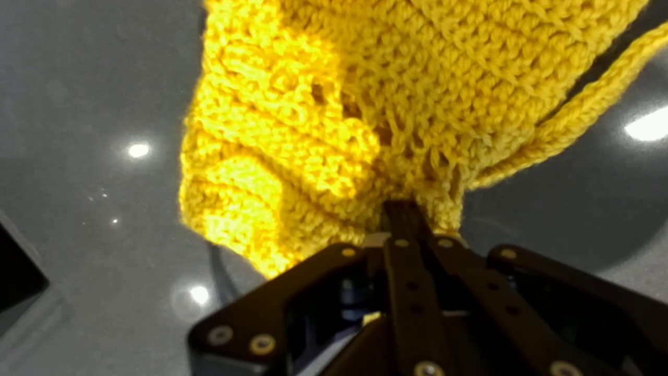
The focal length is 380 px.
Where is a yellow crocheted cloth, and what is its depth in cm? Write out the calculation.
Pixel: (372, 101)
Edge pixels: (185, 138), (575, 138)
Span in pixels = 575 − 185 = 390 px
Actual span ≈ 16.9 cm
Distance = focal length × actual span ÷ span in pixels = 380 × 16.9 ÷ 390 = 16.5 cm
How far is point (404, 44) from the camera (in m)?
0.150
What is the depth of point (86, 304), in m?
0.261
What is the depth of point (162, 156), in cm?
22.0
